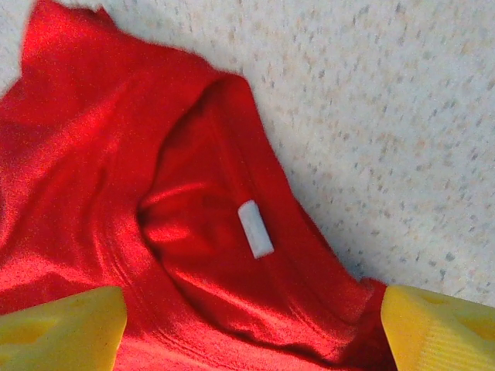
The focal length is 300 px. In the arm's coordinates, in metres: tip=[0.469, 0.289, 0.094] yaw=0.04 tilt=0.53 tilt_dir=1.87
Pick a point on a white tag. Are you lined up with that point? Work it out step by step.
White tag: at (255, 229)
Where the gripper would land: (269, 264)
Gap right in the picture ≈ -0.006 m
Gap up in the picture ≈ 0.017 m
Picture right, in the arm's axes = (cos(yaw), sin(yaw)) = (cos(0.04), sin(0.04)) = (0.999, 0.040)
Picture up, in the arm's axes = (-sin(yaw), cos(yaw)) = (-0.040, 0.999)
Move = gap right × picture right + gap up × picture up = -0.006 × (0.999, 0.040) + 0.017 × (-0.040, 0.999) = (-0.007, 0.017) m
Target = tip + move = (0.469, 0.289) + (-0.007, 0.017) = (0.462, 0.306) m
Distance to move = √((-0.007)² + 0.017²) = 0.018 m
Lined up (within 0.02 m)? 0.018 < 0.02, so yes
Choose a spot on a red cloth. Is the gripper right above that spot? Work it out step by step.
Red cloth: at (134, 147)
Where the gripper would land: (269, 264)
Gap right in the picture ≈ -0.073 m
Gap up in the picture ≈ 0.062 m
Picture right, in the arm's axes = (cos(yaw), sin(yaw)) = (cos(0.04), sin(0.04)) = (0.999, 0.040)
Picture up, in the arm's axes = (-sin(yaw), cos(yaw)) = (-0.040, 0.999)
Move = gap right × picture right + gap up × picture up = -0.073 × (0.999, 0.040) + 0.062 × (-0.040, 0.999) = (-0.075, 0.059) m
Target = tip + move = (0.469, 0.289) + (-0.075, 0.059) = (0.394, 0.348) m
Distance to move = √((-0.075)² + 0.059²) = 0.095 m
Lined up (within 0.02 m)? 0.095 ≥ 0.02, so no
